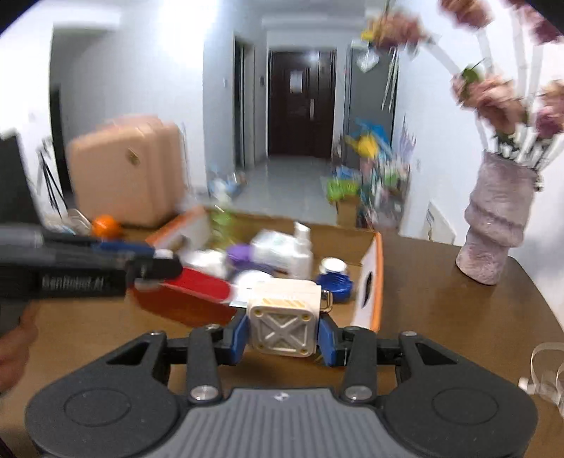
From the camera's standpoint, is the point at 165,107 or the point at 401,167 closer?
the point at 401,167

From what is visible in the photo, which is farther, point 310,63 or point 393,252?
point 310,63

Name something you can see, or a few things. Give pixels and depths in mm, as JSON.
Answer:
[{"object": "pink ribbed vase", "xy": [493, 225], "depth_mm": 343}, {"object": "cream square block", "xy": [282, 326], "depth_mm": 135}, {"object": "brown table", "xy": [440, 299], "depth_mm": 370}]

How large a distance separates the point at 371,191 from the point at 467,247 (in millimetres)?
1793

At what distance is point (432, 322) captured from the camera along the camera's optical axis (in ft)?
1.081

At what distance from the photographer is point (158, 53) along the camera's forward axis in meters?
2.051

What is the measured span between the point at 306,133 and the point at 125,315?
15.117ft

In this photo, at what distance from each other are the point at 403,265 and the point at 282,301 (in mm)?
392

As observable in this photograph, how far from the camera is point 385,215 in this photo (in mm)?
1960

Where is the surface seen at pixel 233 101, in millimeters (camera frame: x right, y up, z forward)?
(-654, 1989, 3013)

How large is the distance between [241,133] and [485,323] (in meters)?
3.799

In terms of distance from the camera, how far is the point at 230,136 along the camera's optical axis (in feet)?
10.523

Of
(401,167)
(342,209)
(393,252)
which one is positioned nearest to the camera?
(393,252)

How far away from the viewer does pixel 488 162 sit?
328mm

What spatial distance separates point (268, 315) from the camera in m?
0.133

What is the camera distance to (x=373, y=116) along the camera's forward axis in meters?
2.459

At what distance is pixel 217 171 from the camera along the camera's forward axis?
117.15 inches

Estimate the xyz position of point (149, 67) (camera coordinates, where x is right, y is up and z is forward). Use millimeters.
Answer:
(-1514, 2106, 2153)
